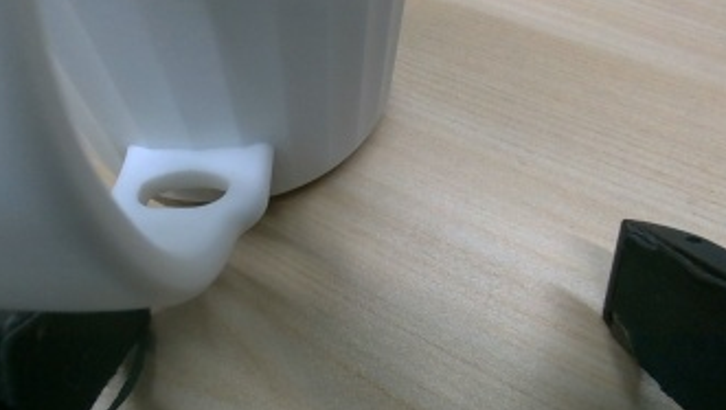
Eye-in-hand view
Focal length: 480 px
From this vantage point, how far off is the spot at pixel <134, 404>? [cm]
About 8.4 cm.

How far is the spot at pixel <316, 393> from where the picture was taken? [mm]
Estimated at 87 mm.

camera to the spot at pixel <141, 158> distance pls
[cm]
Looks like 8.2 cm.

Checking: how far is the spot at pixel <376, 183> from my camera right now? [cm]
I'd estimate 11.4 cm.

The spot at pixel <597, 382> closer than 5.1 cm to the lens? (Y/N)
N

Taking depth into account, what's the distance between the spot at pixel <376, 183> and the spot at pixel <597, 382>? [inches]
My estimate is 2.4 in.

